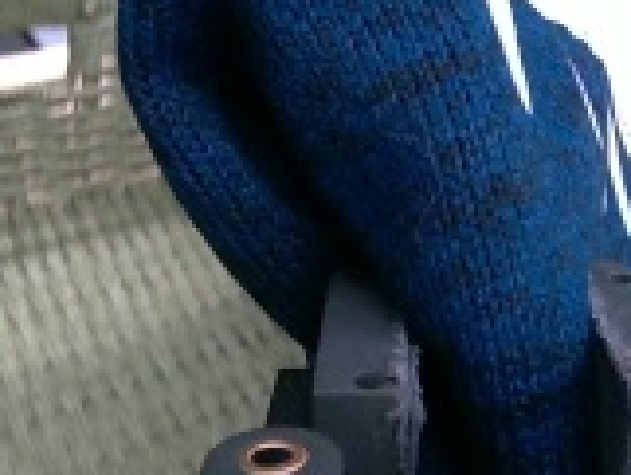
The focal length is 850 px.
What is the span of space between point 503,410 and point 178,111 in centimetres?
5.5

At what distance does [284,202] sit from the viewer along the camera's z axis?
10.9 cm

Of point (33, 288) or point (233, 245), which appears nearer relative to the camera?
point (233, 245)

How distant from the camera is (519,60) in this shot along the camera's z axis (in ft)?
0.326

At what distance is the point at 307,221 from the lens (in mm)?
108

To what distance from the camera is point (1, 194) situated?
409 millimetres

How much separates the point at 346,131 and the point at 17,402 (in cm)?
29.1

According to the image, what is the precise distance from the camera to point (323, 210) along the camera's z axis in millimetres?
110

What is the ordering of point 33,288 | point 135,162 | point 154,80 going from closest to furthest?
point 154,80 → point 33,288 → point 135,162

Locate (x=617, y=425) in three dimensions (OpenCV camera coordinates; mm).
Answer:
(29, 18, 78)

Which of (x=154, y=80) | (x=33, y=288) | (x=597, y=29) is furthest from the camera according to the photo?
(x=597, y=29)

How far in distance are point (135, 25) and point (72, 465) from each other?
0.256 metres

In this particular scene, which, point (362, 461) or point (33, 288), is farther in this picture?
point (33, 288)

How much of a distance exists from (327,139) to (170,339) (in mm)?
296

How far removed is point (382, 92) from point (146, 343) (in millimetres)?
301

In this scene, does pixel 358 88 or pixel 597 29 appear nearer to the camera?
pixel 358 88

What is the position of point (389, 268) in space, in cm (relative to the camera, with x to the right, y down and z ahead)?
(0.8, 0.3, 9.2)

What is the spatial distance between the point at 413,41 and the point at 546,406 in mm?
41

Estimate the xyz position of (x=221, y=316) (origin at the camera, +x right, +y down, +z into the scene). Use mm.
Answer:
(-41, 36, 390)

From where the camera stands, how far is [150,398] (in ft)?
1.161

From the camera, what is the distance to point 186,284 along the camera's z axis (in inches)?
15.74

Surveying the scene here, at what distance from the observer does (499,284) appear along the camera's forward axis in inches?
3.38

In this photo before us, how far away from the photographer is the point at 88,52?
1.253 ft
